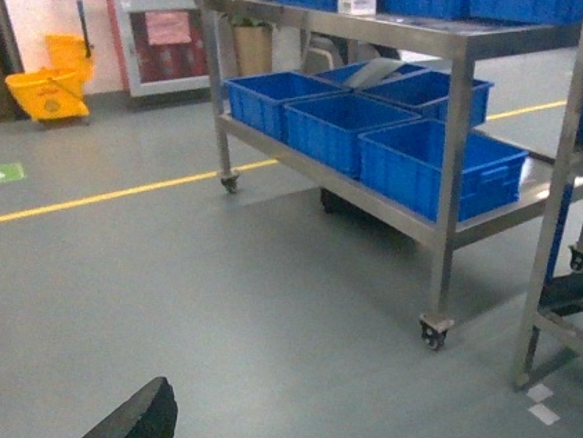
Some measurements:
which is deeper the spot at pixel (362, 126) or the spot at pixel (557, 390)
spot at pixel (362, 126)
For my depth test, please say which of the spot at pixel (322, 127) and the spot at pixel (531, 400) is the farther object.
spot at pixel (322, 127)
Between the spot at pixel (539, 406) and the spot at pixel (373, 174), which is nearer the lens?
spot at pixel (539, 406)
